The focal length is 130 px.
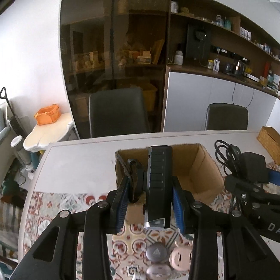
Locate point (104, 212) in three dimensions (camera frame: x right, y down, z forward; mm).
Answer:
(-22, 43, 69)

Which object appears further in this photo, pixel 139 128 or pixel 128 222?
pixel 139 128

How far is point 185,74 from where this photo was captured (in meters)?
0.86

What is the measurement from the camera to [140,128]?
2.981ft

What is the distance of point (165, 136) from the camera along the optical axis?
61.1 cm

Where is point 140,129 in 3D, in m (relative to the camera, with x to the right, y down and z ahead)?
(0.000, -0.072, 0.910)

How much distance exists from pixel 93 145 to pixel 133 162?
49.1 cm

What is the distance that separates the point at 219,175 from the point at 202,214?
0.796 feet

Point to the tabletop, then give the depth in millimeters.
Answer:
(76, 164), 482 millimeters

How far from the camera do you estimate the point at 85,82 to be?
3.212 feet

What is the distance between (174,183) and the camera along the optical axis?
10.1 cm

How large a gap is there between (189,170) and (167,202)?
1.123 ft

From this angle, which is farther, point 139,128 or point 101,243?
point 139,128

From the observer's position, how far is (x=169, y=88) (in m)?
0.93

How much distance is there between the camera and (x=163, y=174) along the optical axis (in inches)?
4.04

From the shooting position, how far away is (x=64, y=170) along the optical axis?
0.46 m

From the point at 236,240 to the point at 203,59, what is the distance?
4.843ft

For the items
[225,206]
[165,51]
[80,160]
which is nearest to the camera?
[225,206]
